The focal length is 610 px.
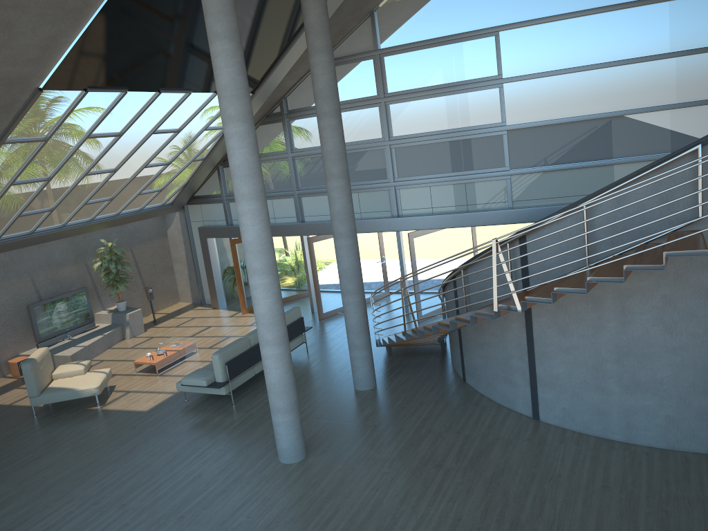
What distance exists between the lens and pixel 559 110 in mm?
11670

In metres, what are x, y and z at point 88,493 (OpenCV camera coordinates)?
(-3.44, 2.95, 7.95)

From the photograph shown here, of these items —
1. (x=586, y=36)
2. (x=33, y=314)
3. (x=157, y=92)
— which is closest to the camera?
(x=157, y=92)

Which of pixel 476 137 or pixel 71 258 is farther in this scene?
pixel 71 258

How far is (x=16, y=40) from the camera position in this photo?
7274 mm

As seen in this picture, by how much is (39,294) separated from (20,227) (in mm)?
2520

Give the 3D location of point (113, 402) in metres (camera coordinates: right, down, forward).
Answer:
(-4.31, 2.45, 10.99)

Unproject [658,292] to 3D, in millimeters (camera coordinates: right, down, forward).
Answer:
(3398, 297, 6842)

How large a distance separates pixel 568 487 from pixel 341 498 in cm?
253

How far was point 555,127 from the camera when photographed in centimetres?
1177

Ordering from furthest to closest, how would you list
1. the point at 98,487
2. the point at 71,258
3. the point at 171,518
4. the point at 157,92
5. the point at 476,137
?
1. the point at 71,258
2. the point at 476,137
3. the point at 157,92
4. the point at 98,487
5. the point at 171,518

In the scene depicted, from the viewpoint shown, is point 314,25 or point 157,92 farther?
point 157,92

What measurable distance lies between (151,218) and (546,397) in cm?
1269

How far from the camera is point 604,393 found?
295 inches

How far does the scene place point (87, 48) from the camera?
26.7ft

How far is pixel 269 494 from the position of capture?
736 cm

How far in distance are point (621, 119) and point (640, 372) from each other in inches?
237

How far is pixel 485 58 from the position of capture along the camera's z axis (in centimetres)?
1191

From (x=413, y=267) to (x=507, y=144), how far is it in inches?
123

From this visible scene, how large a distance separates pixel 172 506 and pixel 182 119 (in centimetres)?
738

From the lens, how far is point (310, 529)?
21.6 ft

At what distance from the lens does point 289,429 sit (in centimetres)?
793

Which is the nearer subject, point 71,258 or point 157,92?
point 157,92
